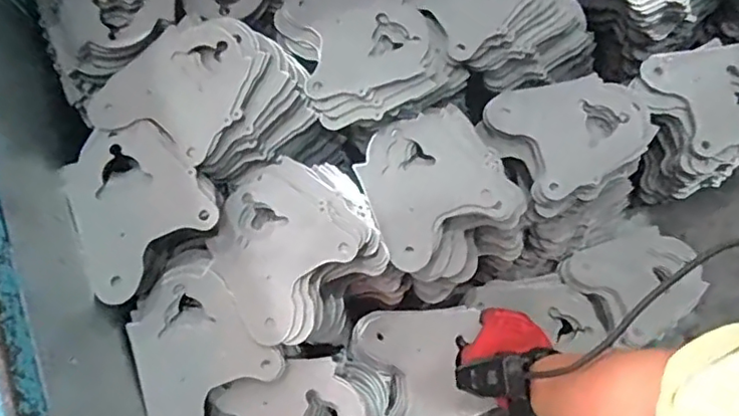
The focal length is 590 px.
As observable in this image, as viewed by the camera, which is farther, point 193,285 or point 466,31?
point 466,31

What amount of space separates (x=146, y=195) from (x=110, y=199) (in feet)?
0.122

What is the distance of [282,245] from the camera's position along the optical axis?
0.594 m

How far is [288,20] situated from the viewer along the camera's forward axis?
67.6 centimetres

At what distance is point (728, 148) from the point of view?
68.8 centimetres

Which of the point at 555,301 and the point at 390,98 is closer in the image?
the point at 390,98

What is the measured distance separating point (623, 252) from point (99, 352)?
61.5cm

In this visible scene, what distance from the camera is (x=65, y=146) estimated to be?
653mm

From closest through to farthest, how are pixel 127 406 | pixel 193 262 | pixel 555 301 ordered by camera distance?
pixel 127 406 < pixel 193 262 < pixel 555 301

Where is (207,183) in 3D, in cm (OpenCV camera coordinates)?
(-16.1, -2.4, 58.9)

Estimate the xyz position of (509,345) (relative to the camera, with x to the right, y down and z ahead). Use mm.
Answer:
(138, 135, 583)

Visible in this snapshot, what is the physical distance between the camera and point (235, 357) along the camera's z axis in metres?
0.570

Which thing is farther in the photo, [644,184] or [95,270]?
[644,184]

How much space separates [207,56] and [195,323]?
0.278 meters

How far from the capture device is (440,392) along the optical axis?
0.625 m

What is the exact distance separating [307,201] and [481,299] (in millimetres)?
264

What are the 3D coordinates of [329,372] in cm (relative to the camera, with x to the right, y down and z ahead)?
(-3.9, 16.0, 57.8)

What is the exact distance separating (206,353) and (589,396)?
1.153ft

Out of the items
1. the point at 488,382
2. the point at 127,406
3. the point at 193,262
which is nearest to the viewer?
the point at 488,382

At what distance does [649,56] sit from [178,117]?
55.9cm

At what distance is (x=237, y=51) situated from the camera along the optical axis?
623mm

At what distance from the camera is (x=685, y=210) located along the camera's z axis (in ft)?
2.646

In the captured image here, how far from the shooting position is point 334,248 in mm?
586
